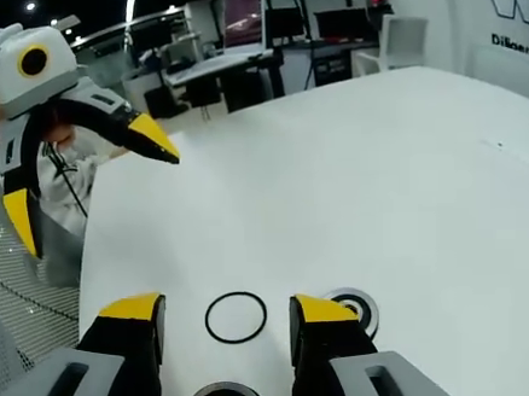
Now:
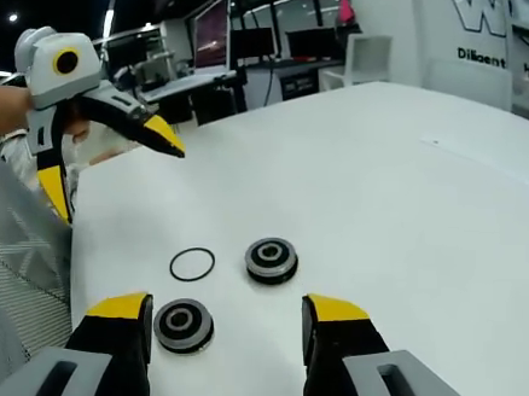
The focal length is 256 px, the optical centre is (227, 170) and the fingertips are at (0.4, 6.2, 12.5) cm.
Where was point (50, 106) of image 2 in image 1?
[22, 114]
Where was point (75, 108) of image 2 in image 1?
[55, 111]
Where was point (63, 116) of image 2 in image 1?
[39, 123]
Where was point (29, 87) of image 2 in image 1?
out of view
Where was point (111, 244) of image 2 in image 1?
[122, 252]
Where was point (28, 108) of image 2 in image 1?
[0, 117]
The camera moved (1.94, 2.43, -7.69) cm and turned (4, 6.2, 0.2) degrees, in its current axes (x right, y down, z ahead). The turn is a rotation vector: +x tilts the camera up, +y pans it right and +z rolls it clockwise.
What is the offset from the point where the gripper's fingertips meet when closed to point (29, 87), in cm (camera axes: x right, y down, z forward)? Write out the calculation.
Match in image 1: out of view, so can't triangulate
Depth by eye ≈ 17.9 cm
Right of the camera ≈ -18.7 cm
Down from the camera ≈ -7.9 cm
Offset = (right, down, depth) - fingertips = (-18.7, -7.9, 17.9) - (0.4, 6.2, 12.5) = (-19.1, -14.1, 5.4) cm
If I closed now, would that point be between the fingertips? no
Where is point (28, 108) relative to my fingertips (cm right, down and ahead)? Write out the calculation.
Match in image 1: (0, 117)
Lens distortion: too large to triangulate
Depth by eye ≈ 20.8 cm
Right of the camera ≈ -21.5 cm
Down from the camera ≈ -6.8 cm
Offset = (right, down, depth) - fingertips = (-21.5, -6.8, 20.8) - (0.4, 6.2, 12.5) = (-21.9, -13.0, 8.3) cm
If I closed now, would that point be between the fingertips? no
